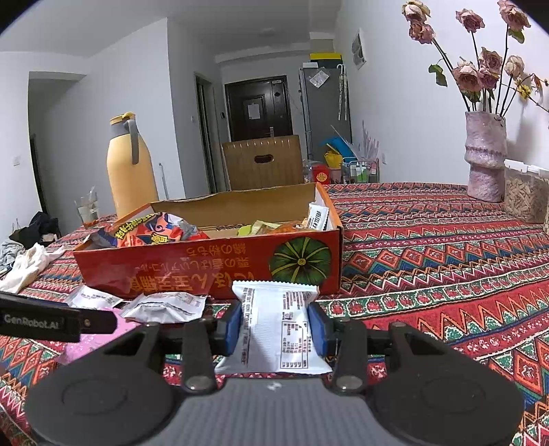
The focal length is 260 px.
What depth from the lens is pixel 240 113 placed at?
4.44 meters

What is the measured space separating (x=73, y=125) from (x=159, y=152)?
1635 mm

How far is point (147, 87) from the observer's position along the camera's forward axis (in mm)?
2285

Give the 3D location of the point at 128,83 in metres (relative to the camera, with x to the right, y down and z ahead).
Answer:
(-1.785, -1.991, 2.248)

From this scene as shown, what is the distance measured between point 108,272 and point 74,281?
0.15 meters

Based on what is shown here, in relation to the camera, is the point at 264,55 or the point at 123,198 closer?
the point at 123,198

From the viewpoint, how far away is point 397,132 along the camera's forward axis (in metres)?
1.41

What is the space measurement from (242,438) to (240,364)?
81mm

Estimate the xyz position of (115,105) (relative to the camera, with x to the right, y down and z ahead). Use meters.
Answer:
(-2.010, -1.783, 2.361)

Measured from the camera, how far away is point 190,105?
2.88 m

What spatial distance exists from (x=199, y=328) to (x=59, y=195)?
4487mm

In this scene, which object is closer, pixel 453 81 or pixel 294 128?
pixel 453 81

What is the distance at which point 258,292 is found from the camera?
14.5cm

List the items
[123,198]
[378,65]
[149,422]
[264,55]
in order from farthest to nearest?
[264,55], [378,65], [123,198], [149,422]

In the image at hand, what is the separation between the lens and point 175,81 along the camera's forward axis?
7.899 feet

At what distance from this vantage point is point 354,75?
83.15 inches

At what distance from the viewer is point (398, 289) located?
0.793 feet

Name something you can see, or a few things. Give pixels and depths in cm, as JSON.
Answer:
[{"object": "white packet", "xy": [278, 325], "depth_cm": 12.9}]
